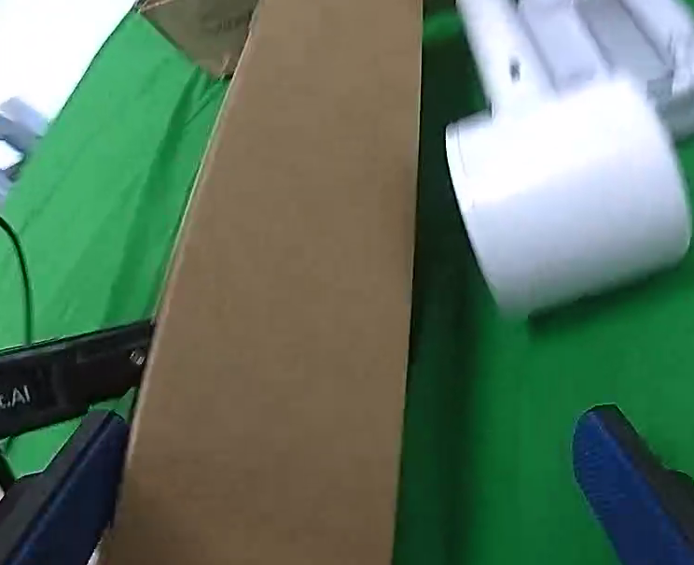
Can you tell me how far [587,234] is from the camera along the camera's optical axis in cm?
14.9

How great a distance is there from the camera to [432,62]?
0.277 meters

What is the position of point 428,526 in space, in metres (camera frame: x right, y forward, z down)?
(0.026, 0.170, 0.077)

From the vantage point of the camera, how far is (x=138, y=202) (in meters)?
0.370

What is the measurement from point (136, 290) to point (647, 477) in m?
0.291

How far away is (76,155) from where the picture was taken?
493 millimetres

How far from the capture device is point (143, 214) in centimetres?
35.7

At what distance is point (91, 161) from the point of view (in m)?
0.459

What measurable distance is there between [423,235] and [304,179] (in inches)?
2.98

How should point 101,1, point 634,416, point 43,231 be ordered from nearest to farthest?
point 634,416 < point 43,231 < point 101,1

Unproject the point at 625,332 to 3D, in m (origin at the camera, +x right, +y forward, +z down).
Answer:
(0.087, 0.165, 0.017)

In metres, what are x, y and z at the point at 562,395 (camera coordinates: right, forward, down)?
(0.066, 0.167, 0.036)

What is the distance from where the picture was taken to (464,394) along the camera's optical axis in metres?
0.185

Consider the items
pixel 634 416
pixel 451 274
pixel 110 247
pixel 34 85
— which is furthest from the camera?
pixel 34 85

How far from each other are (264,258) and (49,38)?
2.483m

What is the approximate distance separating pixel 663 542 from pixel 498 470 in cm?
9.8

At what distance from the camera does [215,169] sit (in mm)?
152

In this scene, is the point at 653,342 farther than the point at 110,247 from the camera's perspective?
No

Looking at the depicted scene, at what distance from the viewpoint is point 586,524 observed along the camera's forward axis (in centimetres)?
14.4

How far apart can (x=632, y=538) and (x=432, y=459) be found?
101mm

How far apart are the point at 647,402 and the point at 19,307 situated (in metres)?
0.436

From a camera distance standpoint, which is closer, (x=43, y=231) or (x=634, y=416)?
(x=634, y=416)

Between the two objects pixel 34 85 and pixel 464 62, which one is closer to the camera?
pixel 464 62
